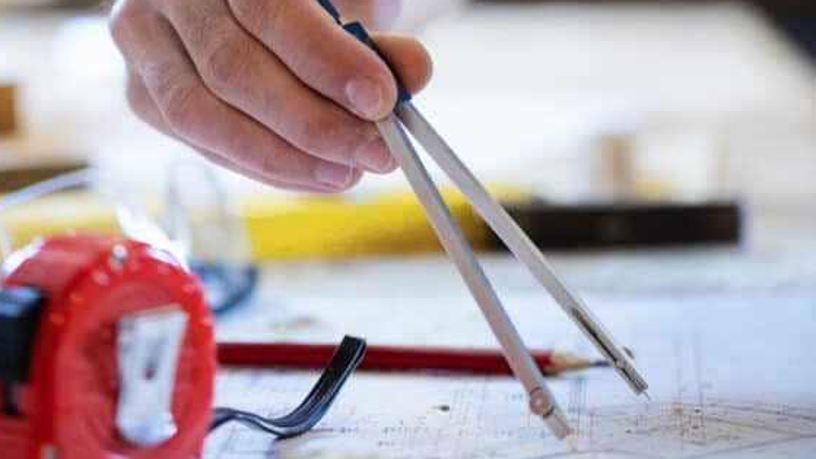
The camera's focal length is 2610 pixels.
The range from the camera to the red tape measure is 25.7 inches.
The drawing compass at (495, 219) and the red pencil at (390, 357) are 3.3 inches apart.
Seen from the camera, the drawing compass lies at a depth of 29.6 inches.
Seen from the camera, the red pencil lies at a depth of 32.0 inches.
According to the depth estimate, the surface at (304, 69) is 29.4 inches from the camera.
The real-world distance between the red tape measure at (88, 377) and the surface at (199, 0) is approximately 6.5 inches.
